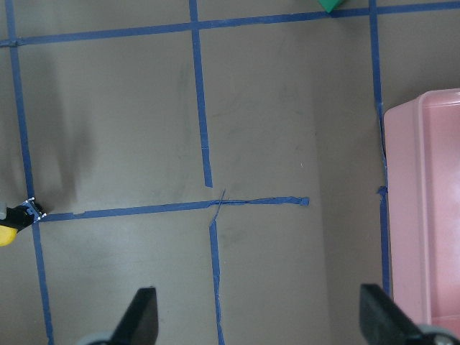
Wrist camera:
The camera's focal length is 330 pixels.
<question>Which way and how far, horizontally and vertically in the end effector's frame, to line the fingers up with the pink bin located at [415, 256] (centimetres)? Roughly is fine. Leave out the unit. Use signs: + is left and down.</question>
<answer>[-20, 6]</answer>
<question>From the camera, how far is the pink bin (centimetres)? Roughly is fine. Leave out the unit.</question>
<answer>39</answer>
